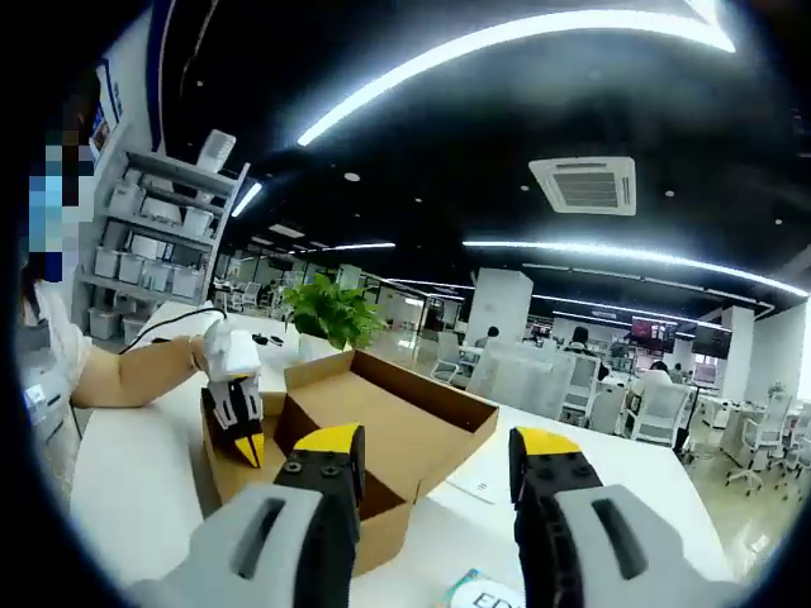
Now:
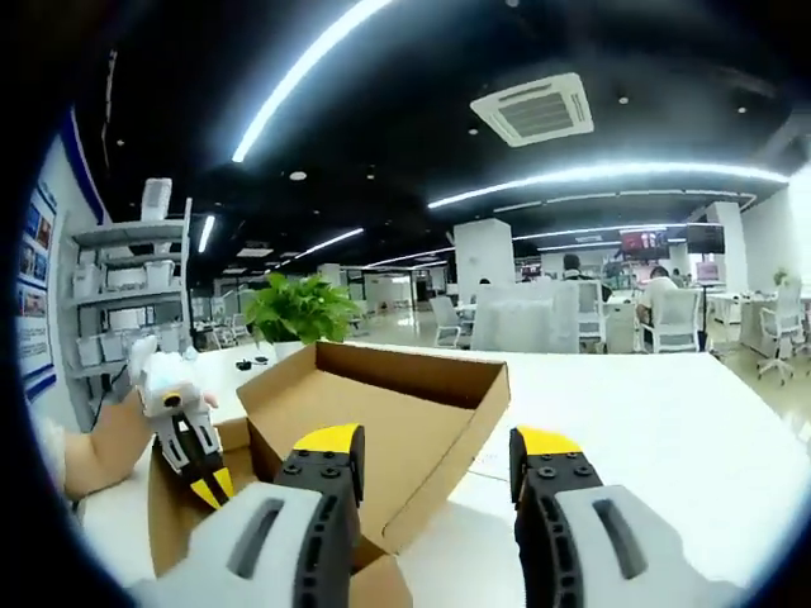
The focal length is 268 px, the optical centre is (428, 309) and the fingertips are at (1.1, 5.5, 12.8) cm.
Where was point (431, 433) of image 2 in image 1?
[434, 441]
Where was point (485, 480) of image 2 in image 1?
[459, 490]
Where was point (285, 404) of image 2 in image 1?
[319, 390]
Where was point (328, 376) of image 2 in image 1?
[358, 379]
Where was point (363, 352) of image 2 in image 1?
[389, 368]
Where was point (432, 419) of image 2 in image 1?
[437, 431]
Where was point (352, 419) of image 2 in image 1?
[367, 417]
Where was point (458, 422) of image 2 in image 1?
[456, 438]
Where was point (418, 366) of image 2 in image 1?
[429, 390]
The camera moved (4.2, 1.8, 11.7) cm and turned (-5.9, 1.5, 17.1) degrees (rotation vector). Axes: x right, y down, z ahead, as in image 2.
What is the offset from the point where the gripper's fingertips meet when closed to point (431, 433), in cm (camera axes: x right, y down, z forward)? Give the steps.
Same point in image 1: (434, 441)
Lens distortion: too large to triangulate
Depth by eye ~ 19.9 cm
Right of the camera ~ 0.2 cm
Down from the camera ~ 10.1 cm
Offset = (right, down, depth) - fingertips = (0.2, 10.1, 19.9) - (1.1, 5.5, 12.8) = (-0.9, 4.6, 7.1) cm
Between the fingers? no
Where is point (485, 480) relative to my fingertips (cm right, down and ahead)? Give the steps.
Same point in image 1: (459, 490)
Lens distortion: too large to triangulate
Depth by eye ~ 27.2 cm
Right of the camera ~ 7.0 cm
Down from the camera ~ 21.0 cm
Offset = (right, down, depth) - fingertips = (7.0, 21.0, 27.2) - (1.1, 5.5, 12.8) = (5.9, 15.5, 14.4) cm
Between the fingers? no
